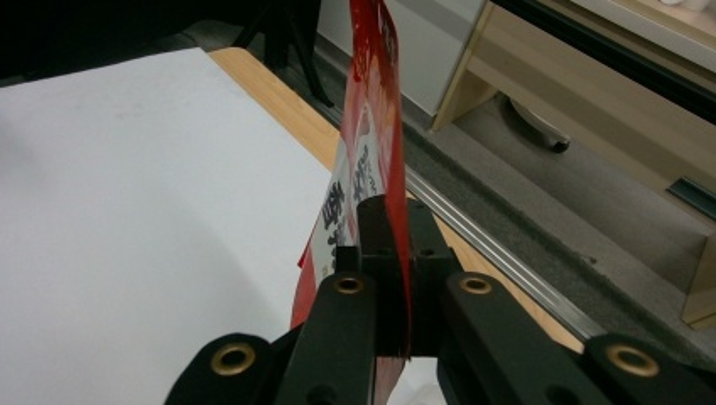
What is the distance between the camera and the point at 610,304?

Estimated at 1.24 metres.

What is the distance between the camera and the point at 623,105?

Estimated at 1.11 metres.

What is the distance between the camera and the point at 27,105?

Estimated at 0.48 metres.

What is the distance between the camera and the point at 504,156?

Estimated at 1.62 metres.

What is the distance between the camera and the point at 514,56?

Estimated at 1.27 metres.

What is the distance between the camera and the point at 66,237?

Estimated at 0.38 metres.

